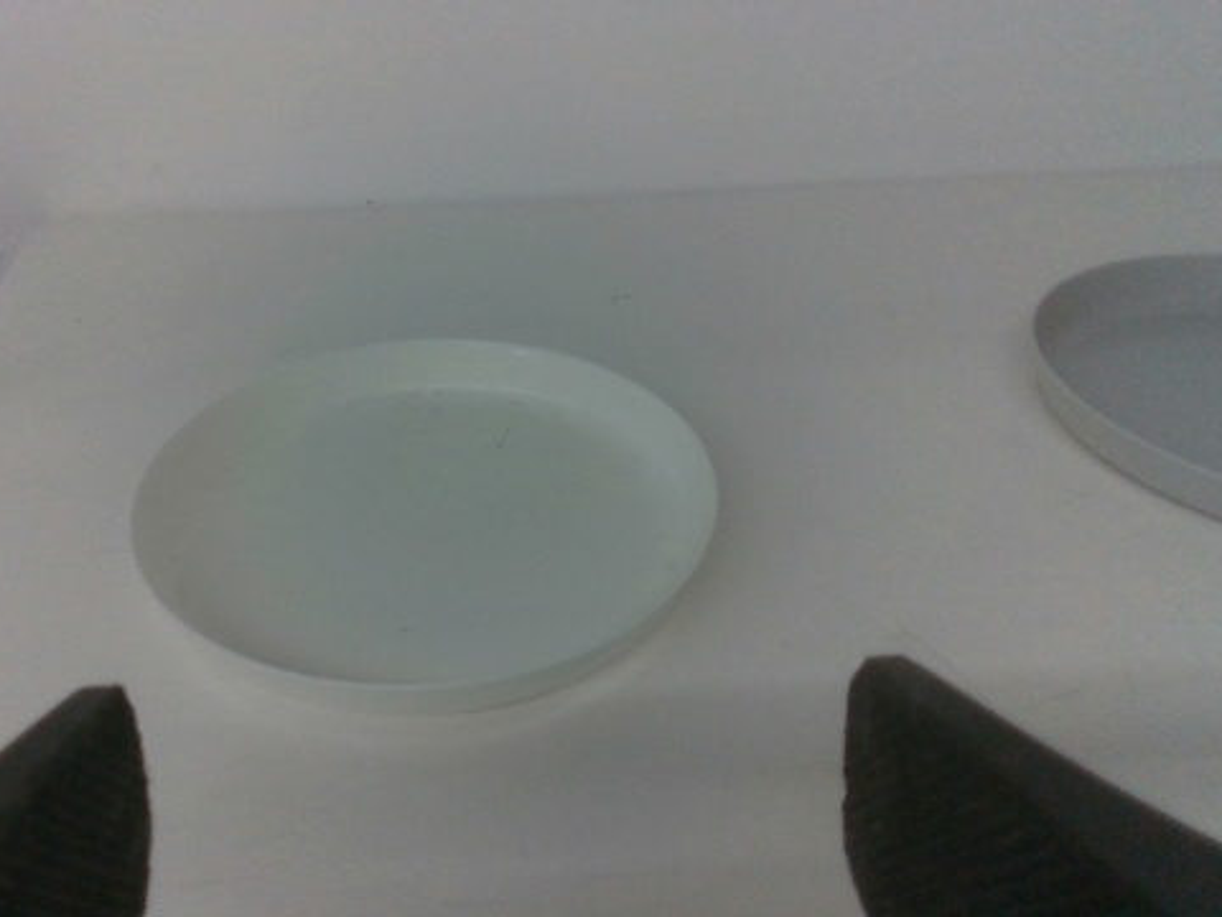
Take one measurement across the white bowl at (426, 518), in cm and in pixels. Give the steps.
Actual size ≈ 18.5 cm
Edges: (139, 491), (706, 548)
Apparent size = √((706 − 139)² + (548 − 491)²) = 570 px
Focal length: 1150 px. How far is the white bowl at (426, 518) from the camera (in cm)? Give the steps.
Distance = focal length × actual size / apparent size = 1150 × 18.5 / 570 = 37.3 cm
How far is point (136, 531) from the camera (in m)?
0.363
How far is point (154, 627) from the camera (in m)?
0.351
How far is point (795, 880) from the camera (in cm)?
26.9
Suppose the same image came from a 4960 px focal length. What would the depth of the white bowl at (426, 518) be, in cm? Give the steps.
Distance = focal length × actual size / apparent size = 4960 × 18.5 / 570 = 161.0 cm
